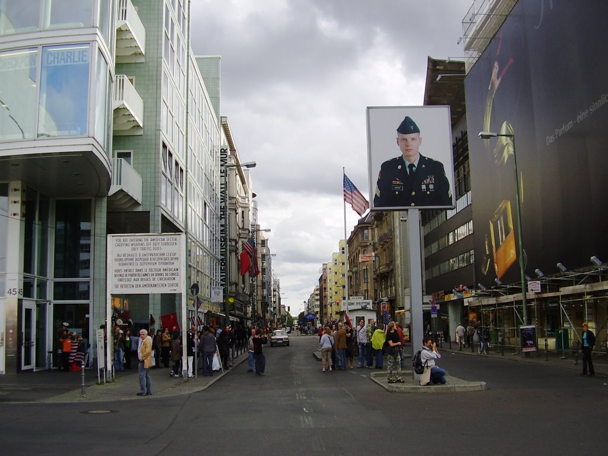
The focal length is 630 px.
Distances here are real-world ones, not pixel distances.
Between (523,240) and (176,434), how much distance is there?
29.9 meters

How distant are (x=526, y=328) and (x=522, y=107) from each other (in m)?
13.0

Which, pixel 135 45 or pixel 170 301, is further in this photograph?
pixel 170 301

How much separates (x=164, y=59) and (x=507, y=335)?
26626 mm

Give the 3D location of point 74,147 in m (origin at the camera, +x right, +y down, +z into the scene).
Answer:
(-7.12, -2.50, 19.56)

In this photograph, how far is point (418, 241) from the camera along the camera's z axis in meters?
18.3

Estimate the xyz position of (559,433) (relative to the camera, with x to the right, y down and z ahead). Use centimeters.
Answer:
(384, 309, 950)

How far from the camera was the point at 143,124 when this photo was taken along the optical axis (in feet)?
96.6

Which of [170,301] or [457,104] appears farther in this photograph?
[457,104]

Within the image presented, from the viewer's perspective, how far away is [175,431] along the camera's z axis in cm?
1028

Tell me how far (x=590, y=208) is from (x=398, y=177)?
12.0 meters

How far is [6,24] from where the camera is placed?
20.7 metres

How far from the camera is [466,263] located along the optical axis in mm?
53281

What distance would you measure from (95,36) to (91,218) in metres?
8.16

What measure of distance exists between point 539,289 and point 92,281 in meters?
19.2

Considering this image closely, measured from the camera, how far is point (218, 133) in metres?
59.1

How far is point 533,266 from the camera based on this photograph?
1367 inches

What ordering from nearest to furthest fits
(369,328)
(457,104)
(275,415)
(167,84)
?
(275,415) → (369,328) → (167,84) → (457,104)

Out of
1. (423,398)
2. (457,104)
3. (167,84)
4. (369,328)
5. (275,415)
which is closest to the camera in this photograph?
(275,415)

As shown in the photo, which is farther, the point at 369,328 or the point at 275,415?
the point at 369,328

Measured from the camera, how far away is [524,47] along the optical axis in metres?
34.3

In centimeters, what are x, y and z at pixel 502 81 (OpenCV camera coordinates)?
(1187, -875, 3769)

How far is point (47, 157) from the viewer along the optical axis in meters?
20.0
